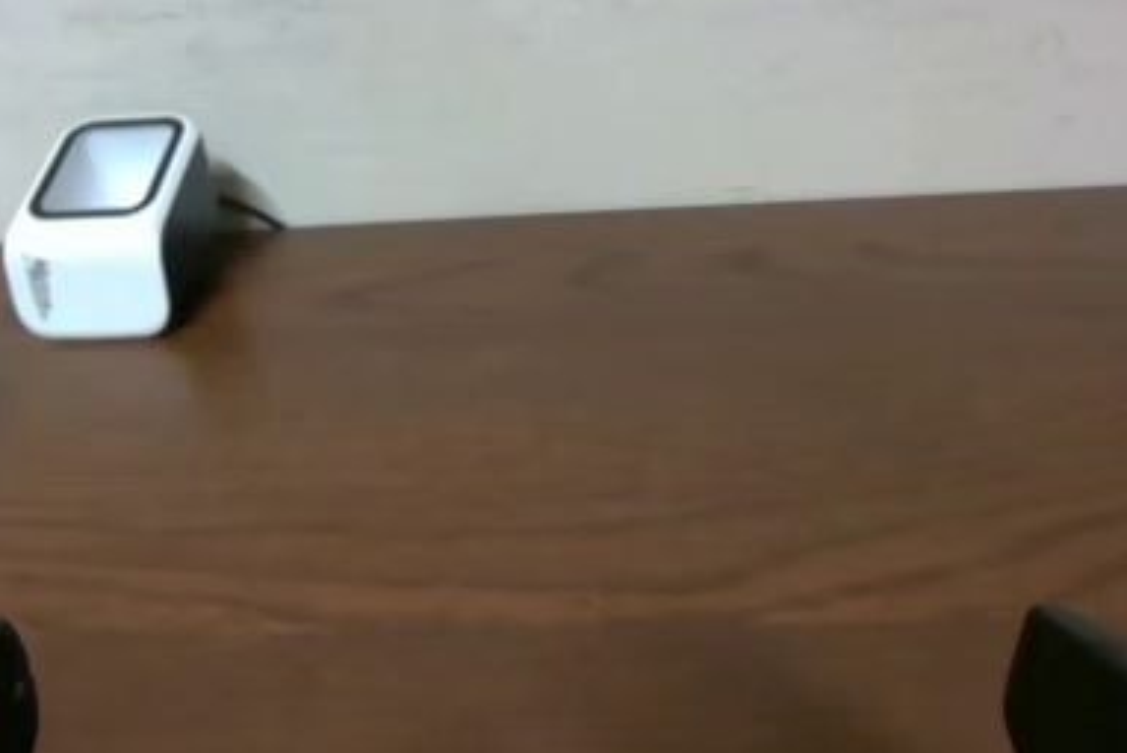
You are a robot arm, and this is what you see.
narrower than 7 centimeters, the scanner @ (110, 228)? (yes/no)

No.

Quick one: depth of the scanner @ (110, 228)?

479 millimeters.

